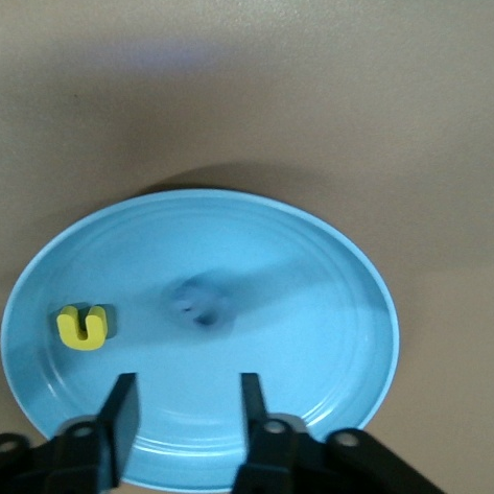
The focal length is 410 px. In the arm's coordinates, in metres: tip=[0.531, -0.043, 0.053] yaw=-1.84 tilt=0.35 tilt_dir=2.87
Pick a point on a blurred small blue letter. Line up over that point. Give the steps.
Blurred small blue letter: pixel (200, 305)
Spot straight below the gripper: (193, 313)
Offset right in the picture ≈ 0.004 m
Offset up in the picture ≈ 0.004 m
Picture right, in the arm's axes = (cos(yaw), sin(yaw)) = (cos(-1.84), sin(-1.84)) = (-0.266, -0.964)
Picture up, in the arm's axes = (-sin(yaw), cos(yaw)) = (0.964, -0.266)
Move = offset right · picture right + offset up · picture up = 0.004 · (-0.266, -0.964) + 0.004 · (0.964, -0.266) = (0.003, -0.005) m
Goal = tip + move = (0.531, -0.043) + (0.003, -0.005) = (0.534, -0.048) m
Distance to move = √(0.003² + (-0.005)²) = 0.006 m
Lined up to begin with (within 0.02 m)? 0.006 < 0.02, so yes
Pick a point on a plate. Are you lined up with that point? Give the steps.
Plate: pixel (318, 296)
Spot straight below the gripper: (193, 313)
Offset right in the picture ≈ 0.065 m
Offset up in the picture ≈ 0.010 m
Picture right, in the arm's axes = (cos(yaw), sin(yaw)) = (cos(-1.84), sin(-1.84)) = (-0.266, -0.964)
Picture up, in the arm's axes = (-sin(yaw), cos(yaw)) = (0.964, -0.266)
Move = offset right · picture right + offset up · picture up = 0.065 · (-0.266, -0.964) + 0.010 · (0.964, -0.266) = (-0.008, -0.065) m
Goal = tip + move = (0.531, -0.043) + (-0.008, -0.065) = (0.523, -0.108) m
Distance to move = √((-0.008)² + (-0.065)²) = 0.065 m
Lined up (within 0.02 m)? 0.065 ≥ 0.02, so no
